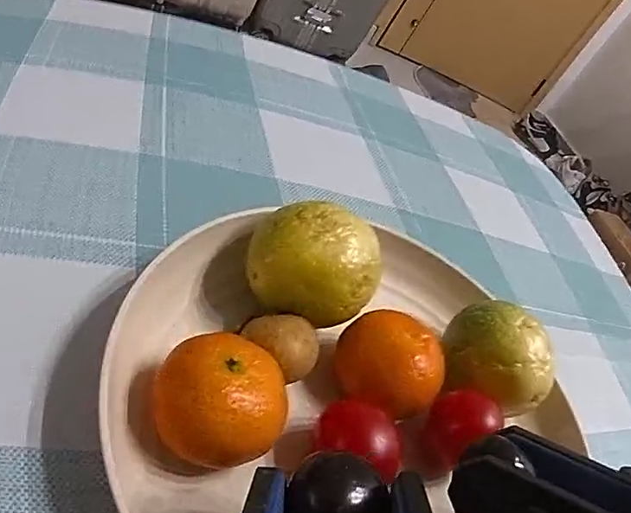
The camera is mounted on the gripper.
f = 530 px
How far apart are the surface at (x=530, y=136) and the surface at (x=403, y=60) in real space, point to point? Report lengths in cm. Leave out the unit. 61.8
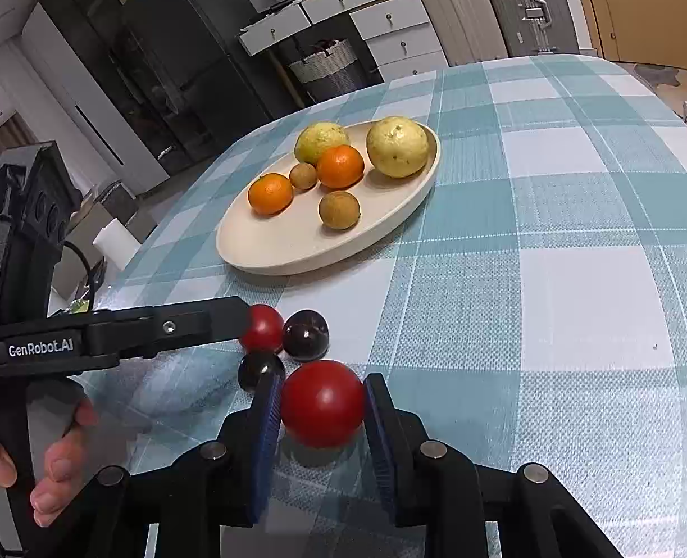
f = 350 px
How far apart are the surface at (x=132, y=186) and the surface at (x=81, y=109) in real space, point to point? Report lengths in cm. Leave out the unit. 100.8
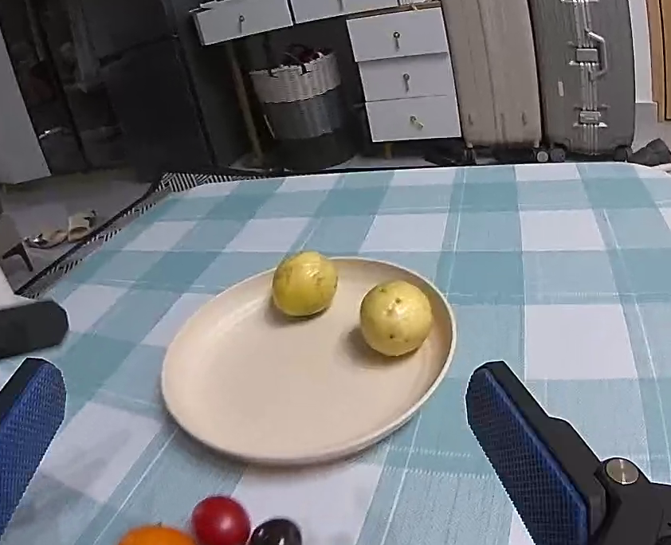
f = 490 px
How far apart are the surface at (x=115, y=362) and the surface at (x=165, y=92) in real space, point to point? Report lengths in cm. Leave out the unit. 186.8
